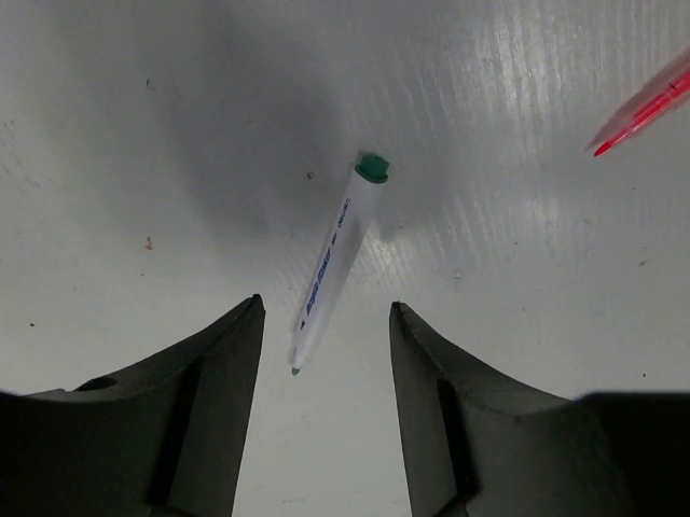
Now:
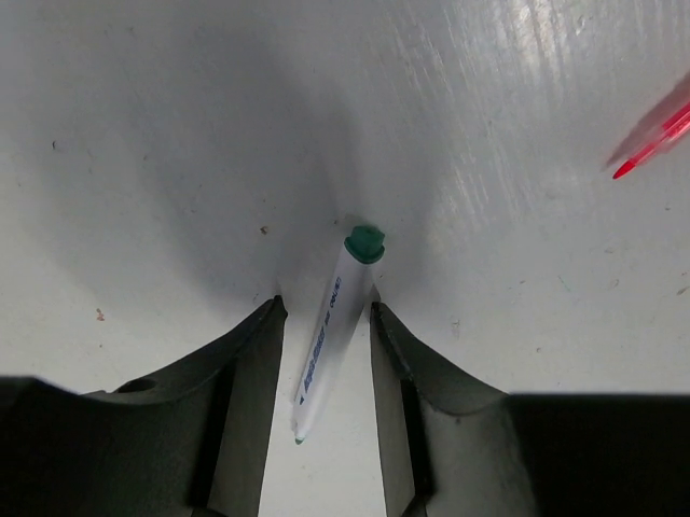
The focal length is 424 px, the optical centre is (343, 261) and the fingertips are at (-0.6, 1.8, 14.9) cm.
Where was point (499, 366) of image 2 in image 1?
[491, 323]
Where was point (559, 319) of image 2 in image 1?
[543, 281]
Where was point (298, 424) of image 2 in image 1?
[296, 350]
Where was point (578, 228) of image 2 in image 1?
[564, 198]
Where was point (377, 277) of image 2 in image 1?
[388, 218]
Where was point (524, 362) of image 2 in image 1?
[511, 320]
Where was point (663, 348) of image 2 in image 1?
[626, 317]
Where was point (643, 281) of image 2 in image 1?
[612, 251]
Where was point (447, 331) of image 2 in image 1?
[451, 284]
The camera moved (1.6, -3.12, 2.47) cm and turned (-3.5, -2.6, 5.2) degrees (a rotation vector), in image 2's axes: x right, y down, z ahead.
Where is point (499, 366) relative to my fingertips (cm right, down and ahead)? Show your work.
Match in image 1: (491, 323)
Lens distortion: small
Without the rotation = (491, 323) rotated by (3.5, 2.6, -5.2) degrees = (516, 283)
Shift in y = 283 − 366 = -83 px
Pixels from centre = 283 − 261 = 22 px
Depth = (focal length × move down − pixels from centre × move ahead) / shift = (424 × (-3.12) − 22 × 2.47) / (-83) = (-1322.88 − 54.34) / (-83) = -1377.22 / (-83) = 16.6 cm
Right of the camera = (x − centre x) × depth / focal length = (499 − 343) × 16.6 / 424 = 6.1 cm
Down from the camera = (y − centre y) × depth / focal length = (366 − 261) × 16.6 / 424 = 4.1 cm
Offset = (right, down, depth) − fingertips = (6.1, 4.1, 16.6) − (-0.6, 1.8, 14.9) = (6.7, 2.3, 1.7) cm
Is that point where the fingertips would close? no
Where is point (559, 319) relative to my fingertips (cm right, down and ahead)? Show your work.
Match in image 1: (543, 281)
Lens distortion: small
Without the rotation = (543, 281) rotated by (3.5, 2.6, -5.2) degrees = (567, 236)
Shift in y = 236 − 319 = -83 px
Pixels from centre = 236 − 261 = -25 px
Depth = (focal length × move down − pixels from centre × move ahead) / shift = (424 × (-3.12) − (-25) × 2.47) / (-83) = (-1322.88 − (-61.75)) / (-83) = -1261.13 / (-83) = 15.2 cm
Right of the camera = (x − centre x) × depth / focal length = (559 − 343) × 15.2 / 424 = 7.7 cm
Down from the camera = (y − centre y) × depth / focal length = (319 − 261) × 15.2 / 424 = 2.1 cm
Offset = (right, down, depth) − fingertips = (7.7, 2.1, 15.2) − (-0.6, 1.8, 14.9) = (8.3, 0.3, 0.3) cm
Is that point where the fingertips would close? no
